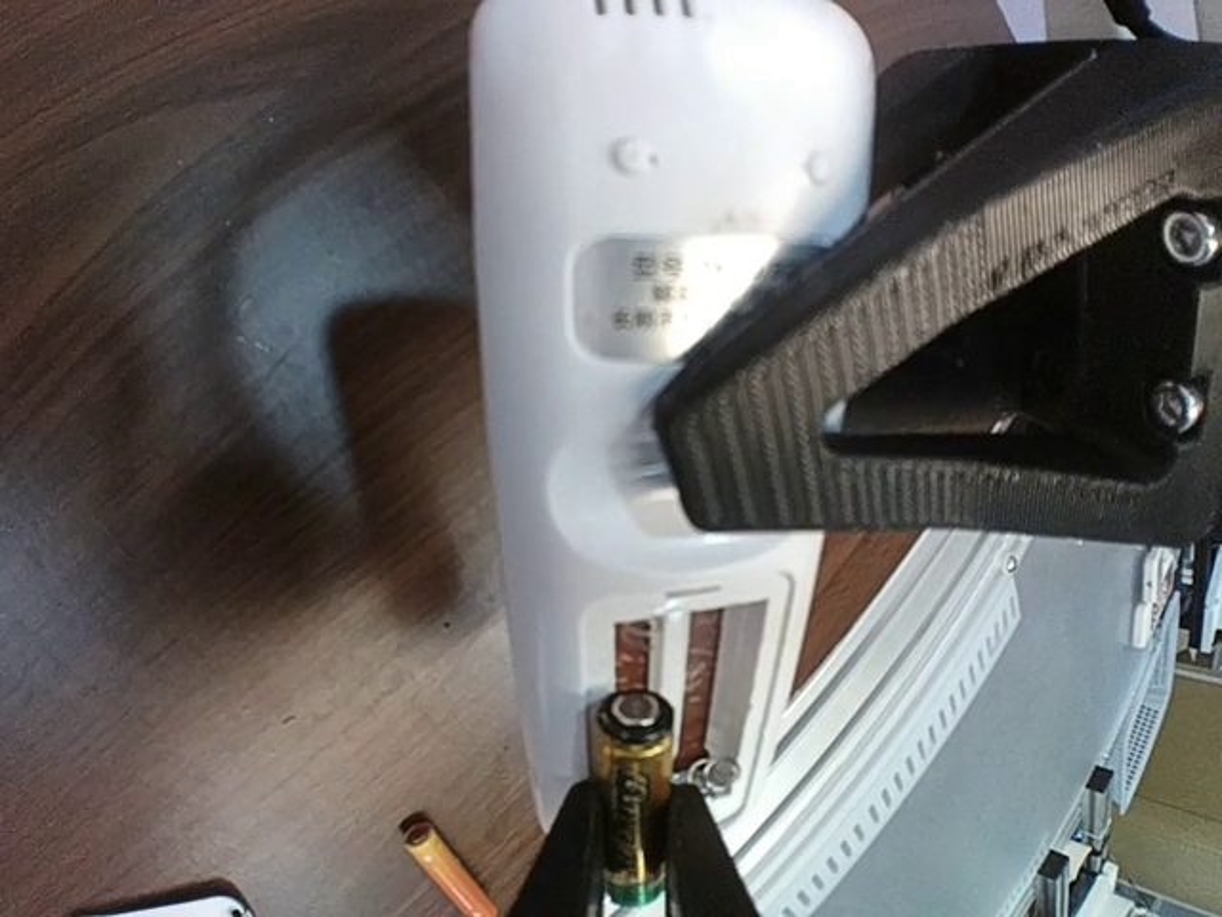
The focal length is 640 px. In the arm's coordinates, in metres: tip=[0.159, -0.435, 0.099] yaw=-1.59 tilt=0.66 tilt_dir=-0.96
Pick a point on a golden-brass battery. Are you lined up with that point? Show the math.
Golden-brass battery: at (634, 744)
Going straight down, the gripper lands at: (634, 810)
Error right in the picture ≈ -0.005 m
Error up in the picture ≈ 0.018 m
Picture right, in the arm's axes = (cos(yaw), sin(yaw)) = (cos(-1.59), sin(-1.59)) = (-0.019, -1.000)
Picture up, in the arm's axes = (-sin(yaw), cos(yaw)) = (1.000, -0.019)
Move = error right × picture right + error up × picture up = -0.005 × (-0.019, -1.000) + 0.018 × (1.000, -0.019) = (0.018, 0.005) m
Goal = tip + move = (0.159, -0.435) + (0.018, 0.005) = (0.177, -0.430) m
Distance to move = √(0.018² + 0.005²) = 0.019 m
Lined up (within 0.02 m)? 0.019 < 0.02, so yes
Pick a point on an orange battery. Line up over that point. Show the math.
Orange battery: at (422, 839)
Going straight down, the gripper lands at: (634, 810)
Error right in the picture ≈ -0.018 m
Error up in the picture ≈ -0.055 m
Picture right, in the arm's axes = (cos(yaw), sin(yaw)) = (cos(-1.59), sin(-1.59)) = (-0.019, -1.000)
Picture up, in the arm's axes = (-sin(yaw), cos(yaw)) = (1.000, -0.019)
Move = error right × picture right + error up × picture up = -0.018 × (-0.019, -1.000) + (-0.055) × (1.000, -0.019) = (-0.055, 0.019) m
Goal = tip + move = (0.159, -0.435) + (-0.055, 0.019) = (0.104, -0.416) m
Distance to move = √((-0.055)² + 0.019²) = 0.058 m
Lined up before moving (within 0.02 m)? 0.058 ≥ 0.02, so no
